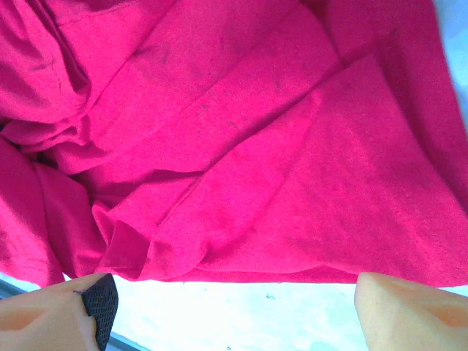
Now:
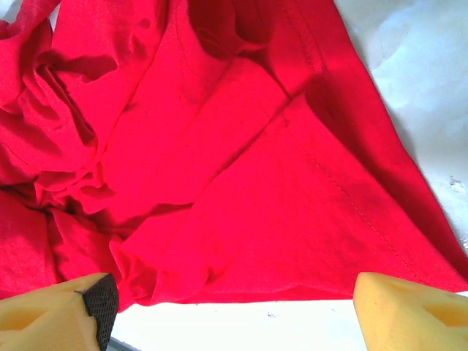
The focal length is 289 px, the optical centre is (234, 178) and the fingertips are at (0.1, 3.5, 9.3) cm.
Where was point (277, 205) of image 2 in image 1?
[311, 179]
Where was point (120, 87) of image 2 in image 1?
[134, 24]
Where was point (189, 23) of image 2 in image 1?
out of view
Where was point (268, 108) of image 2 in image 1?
[313, 71]
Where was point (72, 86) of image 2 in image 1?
[67, 17]
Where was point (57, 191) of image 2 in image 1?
[29, 145]
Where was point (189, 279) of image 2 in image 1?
[184, 255]
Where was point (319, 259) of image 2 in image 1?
[352, 241]
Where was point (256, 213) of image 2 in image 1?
[281, 187]
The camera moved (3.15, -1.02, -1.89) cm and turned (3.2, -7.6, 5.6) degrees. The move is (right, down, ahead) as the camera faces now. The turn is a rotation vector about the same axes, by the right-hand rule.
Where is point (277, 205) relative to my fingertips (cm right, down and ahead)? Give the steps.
Same point in image 1: (311, 179)
Lens distortion: small
Without the rotation = (311, 179) rotated by (-3.2, 7.6, -5.6) degrees = (354, 186)
Disparity in x = 354 - 277 = 77 px
Pixels from centre = 354 - 234 = 120 px
Depth = (focal length * move right - pixels from centre * move ahead) / disparity = (289 * 3.15 - 120 * (-1.89)) / 77 = (910.35 - (-226.8)) / 77 = 1137.15 / 77 = 14.8 cm
Right of the camera = (x - centre x) * depth / focal length = (277 - 234) * 14.8 / 289 = 2.2 cm
Down from the camera = (y - centre y) * depth / focal length = (205 - 178) * 14.8 / 289 = 1.4 cm
Offset = (right, down, depth) - fingertips = (2.2, 1.4, 14.8) - (0.1, 3.5, 9.3) = (2.1, -2.1, 5.5) cm
Between the fingers? no
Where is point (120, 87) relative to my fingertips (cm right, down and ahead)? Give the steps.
Same point in image 1: (134, 24)
Lens distortion: small
Without the rotation = (134, 24) rotated by (-3.2, 7.6, -5.6) degrees = (165, 57)
Disparity in x = 165 - 120 = 45 px
Pixels from centre = 165 - 234 = -69 px
Depth = (focal length * move right - pixels from centre * move ahead) / disparity = (289 * 3.15 - (-69) * (-1.89)) / 45 = (910.35 - 130.41) / 45 = 779.94 / 45 = 17.3 cm
Right of the camera = (x - centre x) * depth / focal length = (120 - 234) * 17.3 / 289 = -6.8 cm
Down from the camera = (y - centre y) * depth / focal length = (87 - 178) * 17.3 / 289 = -5.4 cm
Offset = (right, down, depth) - fingertips = (-6.8, -5.4, 17.3) - (0.1, 3.5, 9.3) = (-6.9, -8.9, 8.0) cm
Between the fingers? no
